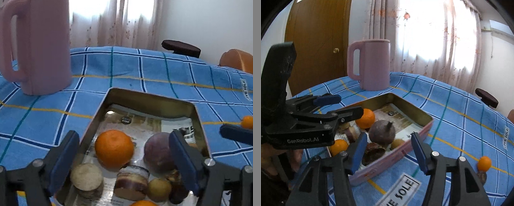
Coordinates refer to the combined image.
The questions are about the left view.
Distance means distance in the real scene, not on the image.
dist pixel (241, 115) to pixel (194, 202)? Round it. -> 0.28 metres
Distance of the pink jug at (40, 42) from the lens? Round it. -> 0.23 metres
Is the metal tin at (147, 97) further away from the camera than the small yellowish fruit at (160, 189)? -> Yes
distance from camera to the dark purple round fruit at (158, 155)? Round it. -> 0.15 metres
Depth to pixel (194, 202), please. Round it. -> 0.14 metres
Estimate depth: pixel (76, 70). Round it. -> 0.39 metres
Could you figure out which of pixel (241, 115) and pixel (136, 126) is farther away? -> Pixel (241, 115)
